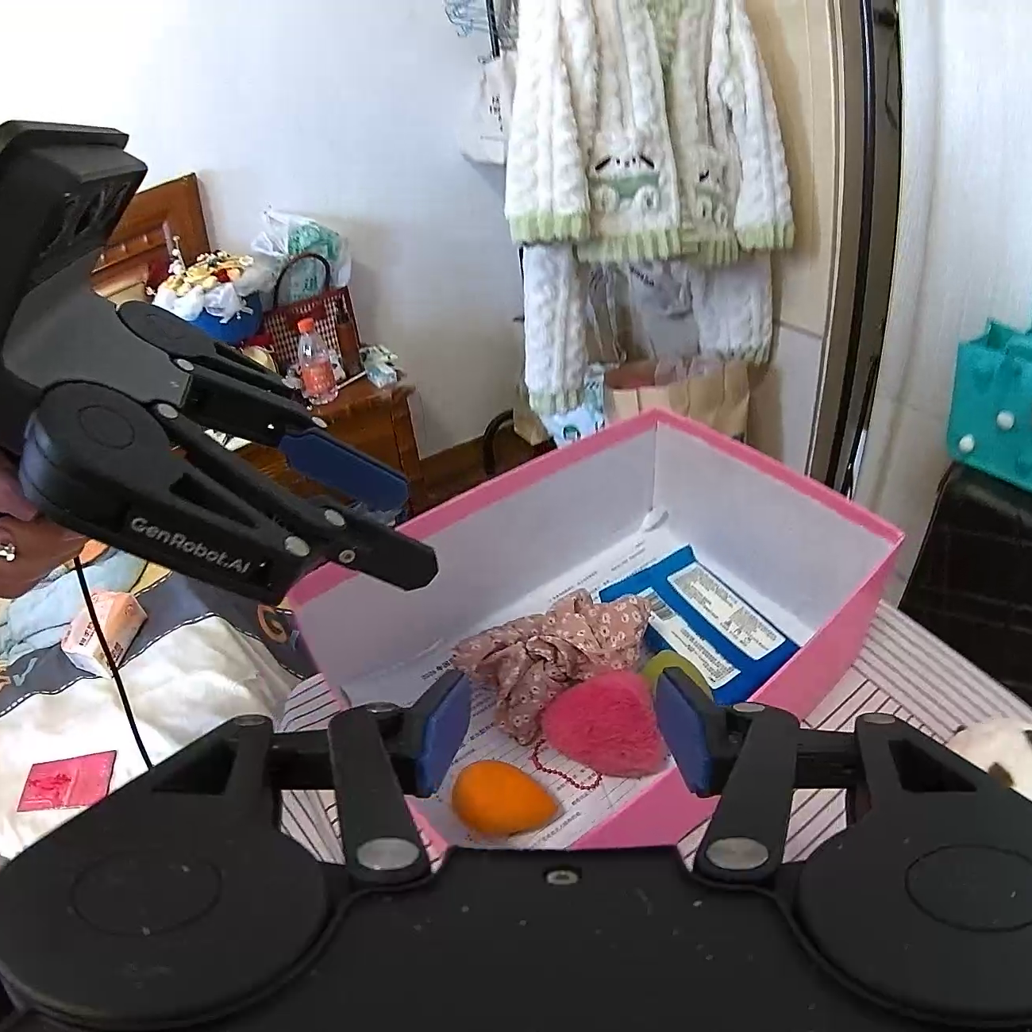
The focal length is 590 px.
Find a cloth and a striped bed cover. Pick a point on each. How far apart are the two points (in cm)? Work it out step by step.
Cloth: pixel (531, 657), depth ≈ 32.2 cm
Striped bed cover: pixel (906, 671), depth ≈ 33.9 cm
Offset in the image plane ≈ 24.6 cm
Depth offset = 33.9 − 32.2 = 1.7 cm
Total distance = √(offset in the image plane² + depth offset²) = √(24.6² + 1.7²) = 24.7 cm
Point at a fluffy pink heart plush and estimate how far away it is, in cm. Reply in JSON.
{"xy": [602, 722], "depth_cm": 29.3}
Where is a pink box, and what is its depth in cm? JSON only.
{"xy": [593, 510], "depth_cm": 41.0}
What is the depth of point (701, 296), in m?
1.126
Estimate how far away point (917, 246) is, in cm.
75.2
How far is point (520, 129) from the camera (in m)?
0.727
